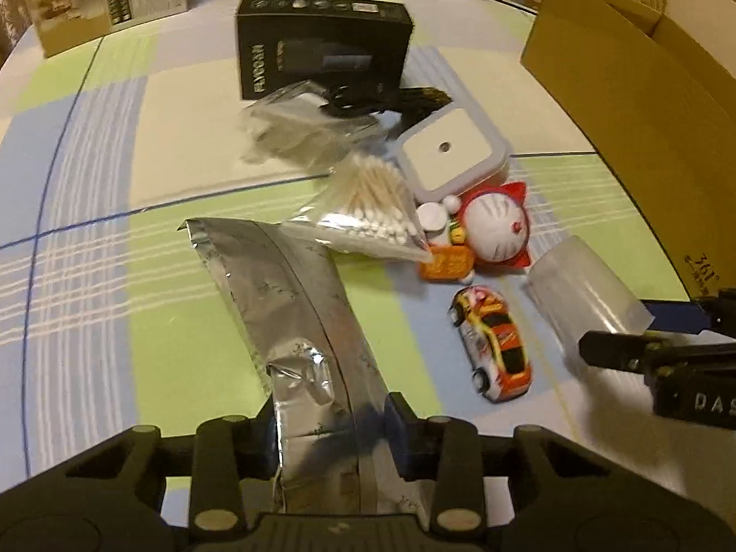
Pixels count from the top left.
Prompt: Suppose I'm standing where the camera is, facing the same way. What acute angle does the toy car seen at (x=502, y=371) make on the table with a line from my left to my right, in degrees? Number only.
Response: 74

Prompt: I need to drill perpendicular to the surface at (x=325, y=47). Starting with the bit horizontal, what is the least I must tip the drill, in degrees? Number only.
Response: 5

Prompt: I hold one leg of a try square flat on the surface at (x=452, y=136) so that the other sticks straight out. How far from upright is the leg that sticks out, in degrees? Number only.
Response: 41

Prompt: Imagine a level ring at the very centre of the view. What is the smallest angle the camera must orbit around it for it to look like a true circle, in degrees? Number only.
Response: 32

